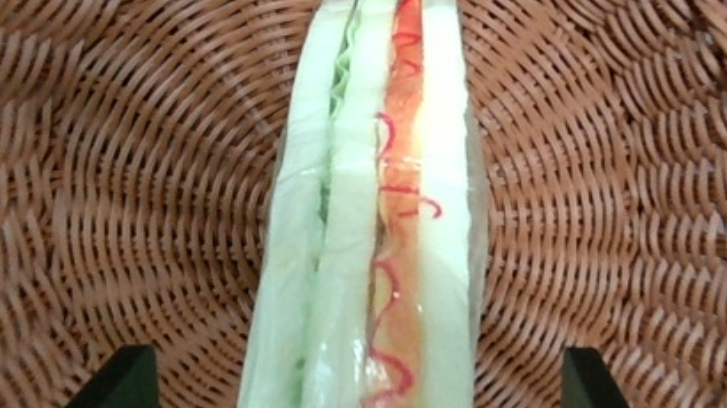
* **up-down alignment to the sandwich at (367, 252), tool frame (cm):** 2.7 up
